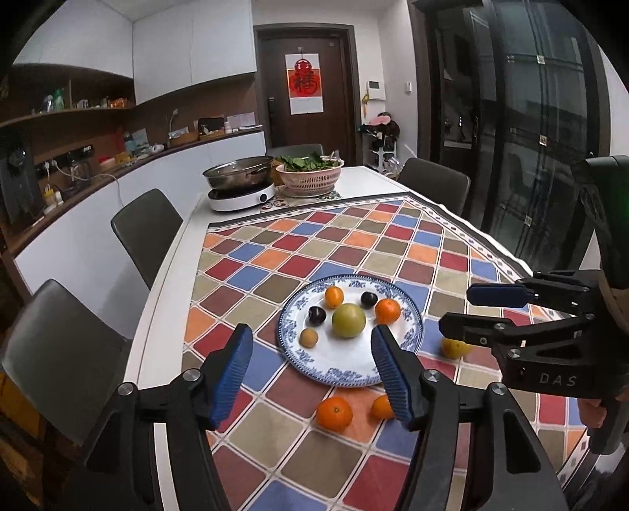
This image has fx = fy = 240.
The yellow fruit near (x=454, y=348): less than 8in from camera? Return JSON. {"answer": false}
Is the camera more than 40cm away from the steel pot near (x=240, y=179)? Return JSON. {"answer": true}
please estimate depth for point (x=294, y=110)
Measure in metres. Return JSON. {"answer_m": 2.002}
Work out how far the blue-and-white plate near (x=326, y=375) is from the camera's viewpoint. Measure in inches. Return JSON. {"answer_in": 11.1}
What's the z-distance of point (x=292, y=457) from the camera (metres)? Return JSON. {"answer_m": 0.205}
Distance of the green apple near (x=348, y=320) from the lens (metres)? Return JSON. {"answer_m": 0.321}
